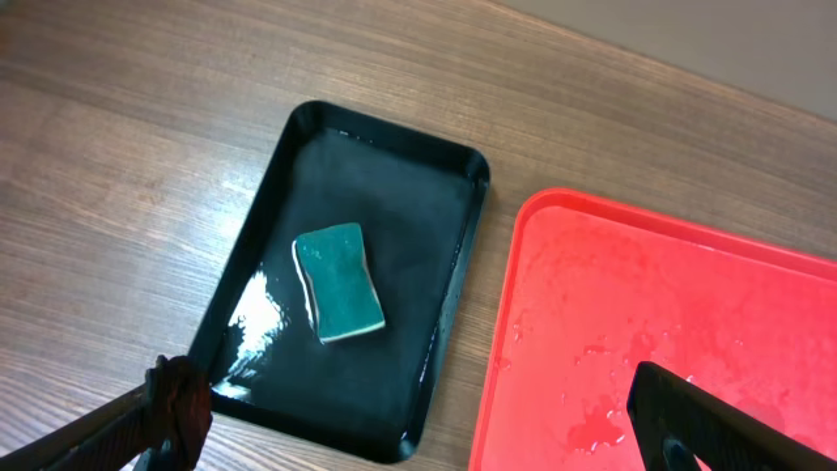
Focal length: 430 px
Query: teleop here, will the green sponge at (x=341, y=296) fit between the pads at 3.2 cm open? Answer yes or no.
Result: No
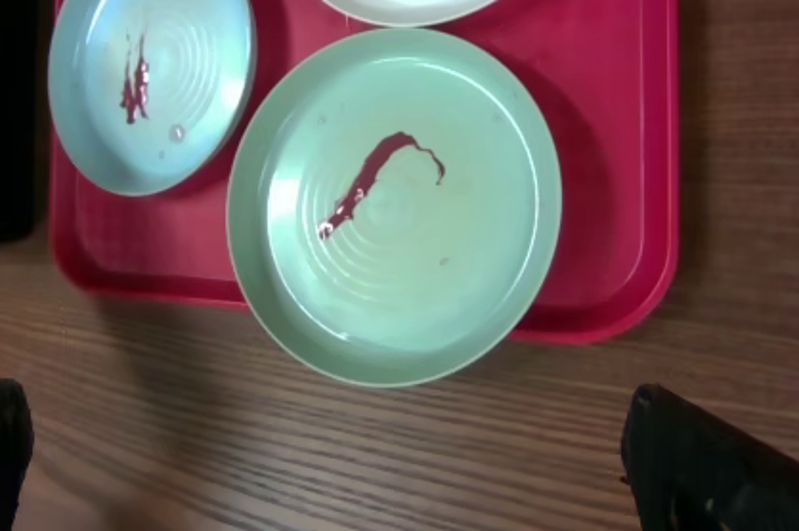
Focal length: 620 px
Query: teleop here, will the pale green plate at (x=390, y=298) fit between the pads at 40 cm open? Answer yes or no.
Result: Yes
